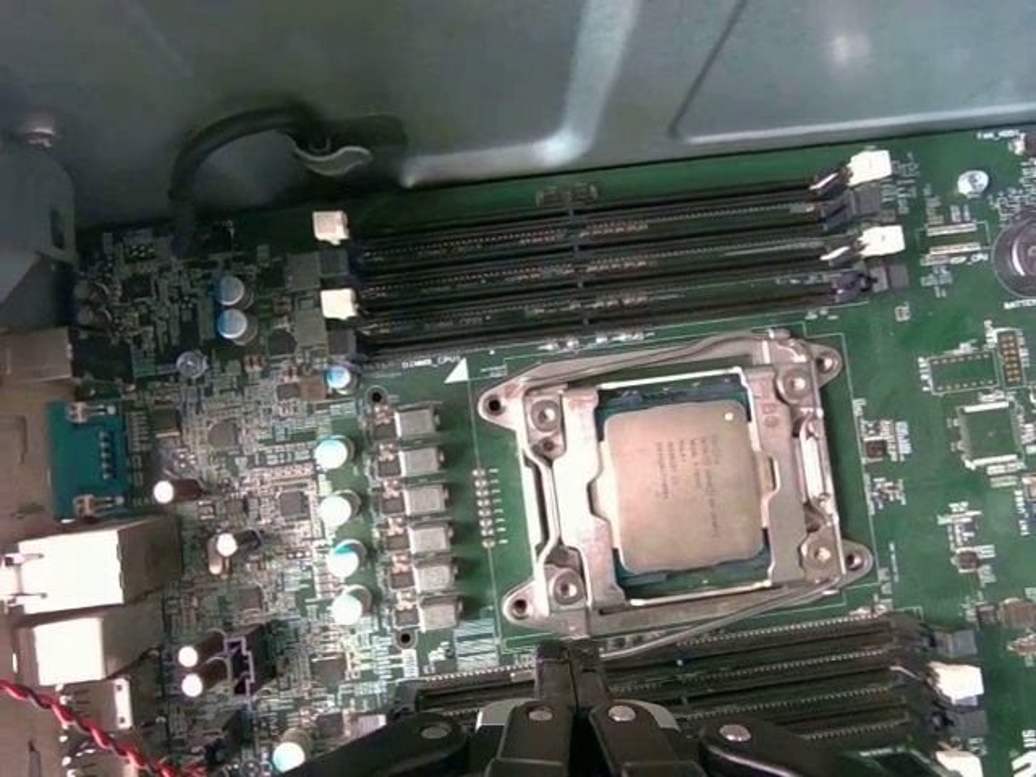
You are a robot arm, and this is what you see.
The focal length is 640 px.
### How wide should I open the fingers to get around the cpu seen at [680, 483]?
approximately 4.3 cm

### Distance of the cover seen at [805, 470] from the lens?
approximately 17.4 cm

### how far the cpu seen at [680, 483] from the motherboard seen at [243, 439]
approximately 11.9 cm

